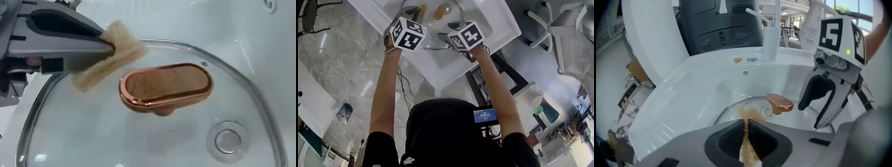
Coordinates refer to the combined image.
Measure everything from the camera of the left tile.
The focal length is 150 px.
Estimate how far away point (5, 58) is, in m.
0.113
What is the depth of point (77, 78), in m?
0.150
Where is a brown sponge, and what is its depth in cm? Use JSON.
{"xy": [122, 51], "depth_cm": 15.8}
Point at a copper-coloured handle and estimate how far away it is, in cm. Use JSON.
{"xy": [165, 86], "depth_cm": 11.1}
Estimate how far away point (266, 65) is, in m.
0.159
